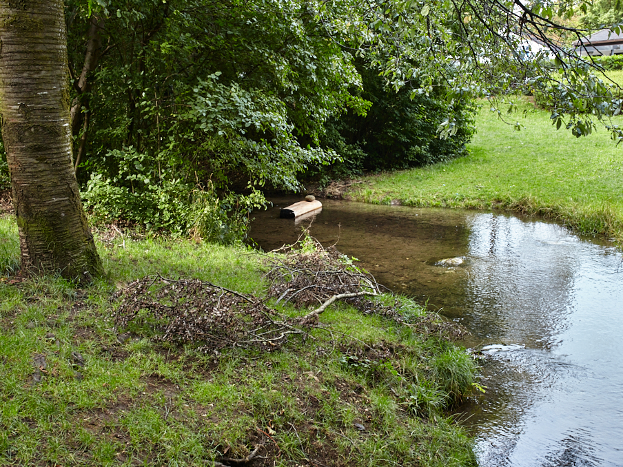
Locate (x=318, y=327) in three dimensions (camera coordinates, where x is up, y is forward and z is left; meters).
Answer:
(-0.98, 5.27, -0.08)

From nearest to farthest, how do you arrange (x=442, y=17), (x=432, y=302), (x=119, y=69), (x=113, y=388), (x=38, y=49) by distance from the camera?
(x=113, y=388)
(x=38, y=49)
(x=442, y=17)
(x=432, y=302)
(x=119, y=69)

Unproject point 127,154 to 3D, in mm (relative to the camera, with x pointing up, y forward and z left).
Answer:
(1400, 9242, 3252)

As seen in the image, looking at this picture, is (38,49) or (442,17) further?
(442,17)

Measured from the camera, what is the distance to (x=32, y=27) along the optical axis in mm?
4658

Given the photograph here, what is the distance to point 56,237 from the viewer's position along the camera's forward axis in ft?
16.4

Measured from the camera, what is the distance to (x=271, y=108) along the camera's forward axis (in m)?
9.13

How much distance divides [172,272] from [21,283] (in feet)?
5.81

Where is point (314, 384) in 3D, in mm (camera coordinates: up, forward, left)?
(-1310, 4373, -30)

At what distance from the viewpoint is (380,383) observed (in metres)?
4.83

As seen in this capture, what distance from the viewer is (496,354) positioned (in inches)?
235

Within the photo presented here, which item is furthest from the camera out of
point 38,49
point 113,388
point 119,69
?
point 119,69

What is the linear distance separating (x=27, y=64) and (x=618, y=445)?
622 cm

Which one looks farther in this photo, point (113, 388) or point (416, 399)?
point (416, 399)

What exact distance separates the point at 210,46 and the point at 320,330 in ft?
20.6

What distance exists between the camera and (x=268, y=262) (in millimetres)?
7622

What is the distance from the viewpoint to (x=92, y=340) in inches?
169

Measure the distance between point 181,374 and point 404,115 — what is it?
17.8m

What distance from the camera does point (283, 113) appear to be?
9399 mm

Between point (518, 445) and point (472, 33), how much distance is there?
154 inches

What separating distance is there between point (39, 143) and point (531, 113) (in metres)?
30.6

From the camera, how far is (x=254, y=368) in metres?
4.38
